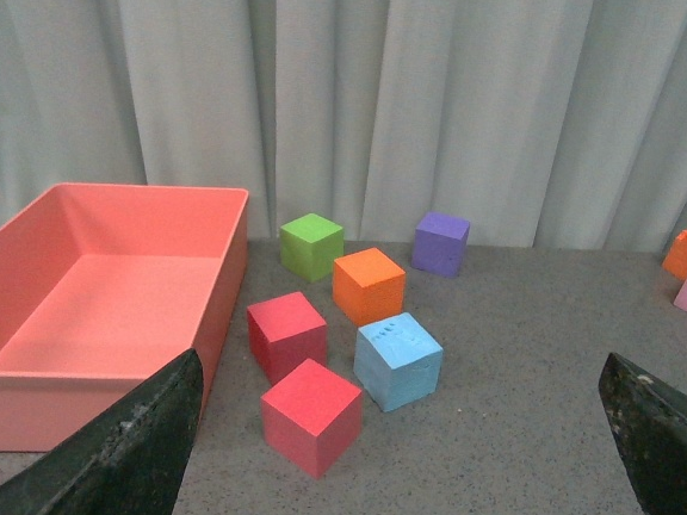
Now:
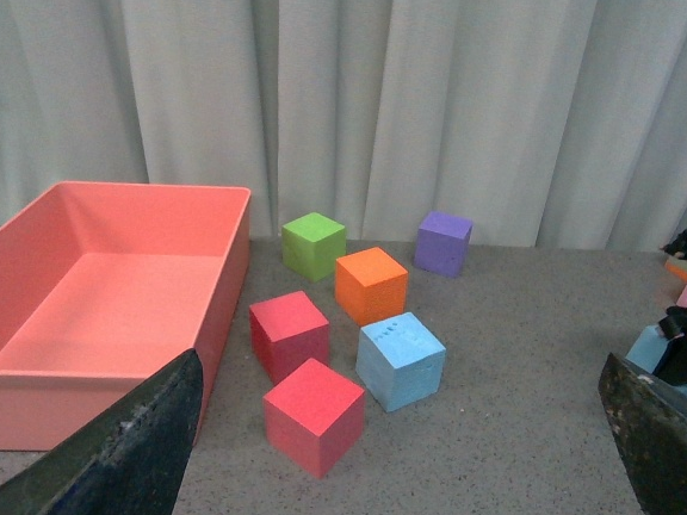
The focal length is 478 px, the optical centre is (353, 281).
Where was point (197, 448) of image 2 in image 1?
[196, 449]
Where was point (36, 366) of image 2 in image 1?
[34, 367]
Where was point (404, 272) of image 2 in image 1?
[402, 273]
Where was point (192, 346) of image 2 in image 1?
[191, 346]
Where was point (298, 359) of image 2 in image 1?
[296, 359]
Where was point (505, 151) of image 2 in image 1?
[502, 152]
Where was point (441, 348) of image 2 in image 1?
[439, 348]
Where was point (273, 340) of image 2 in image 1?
[271, 340]
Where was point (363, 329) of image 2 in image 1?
[360, 330]
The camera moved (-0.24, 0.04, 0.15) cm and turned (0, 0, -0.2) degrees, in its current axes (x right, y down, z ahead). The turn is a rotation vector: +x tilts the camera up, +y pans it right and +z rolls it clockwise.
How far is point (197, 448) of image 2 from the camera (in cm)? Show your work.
In image 1: (196, 449)
Lens distortion: small
With the camera's turn undone = (196, 449) rotated by (0, 0, 0.2) degrees = (195, 448)
Parallax in x = 195 - 197 = -2 px, too small to triangulate
Depth by eye ≈ 40.2 cm
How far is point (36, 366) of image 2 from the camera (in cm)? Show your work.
In image 1: (34, 367)
Lens distortion: small
With the camera's turn undone = (34, 367) rotated by (0, 0, 0.2) degrees = (34, 366)
Parallax in x = 34 - 36 = -2 px, too small to triangulate
Depth by eye ≈ 47.1 cm
